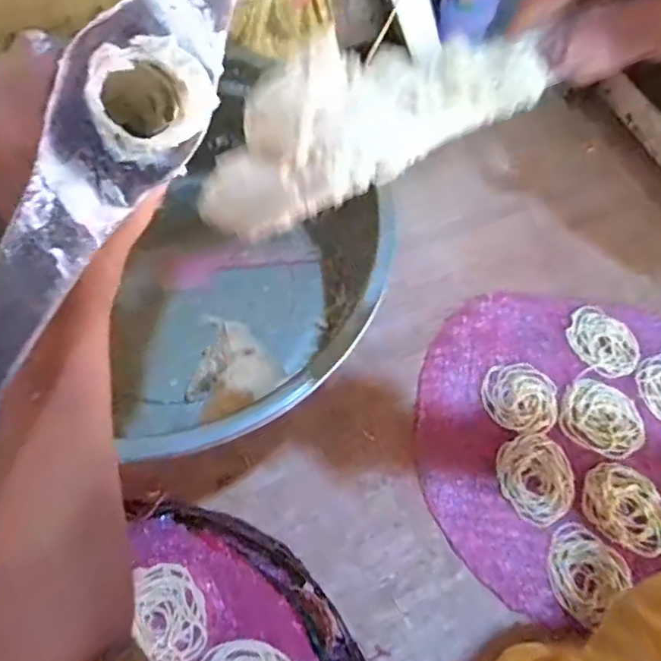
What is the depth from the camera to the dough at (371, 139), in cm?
22.4
